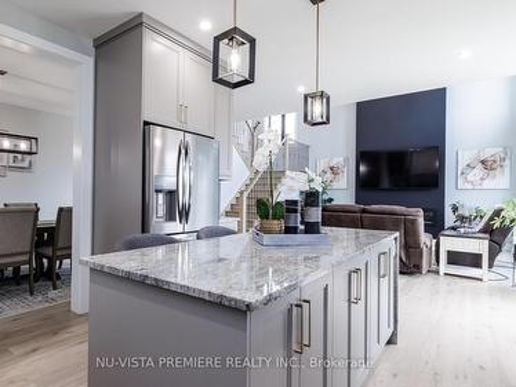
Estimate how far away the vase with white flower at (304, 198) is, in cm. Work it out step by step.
Edge pixels: (306, 168), (306, 233)
Physical span ~ 37.2 cm
Span in the image = 233 - 168 = 65 px
Focal length ~ 350 px
Depth = focal length * physical span / span in the image = 350 * 37.2 / 65 = 200.3 cm
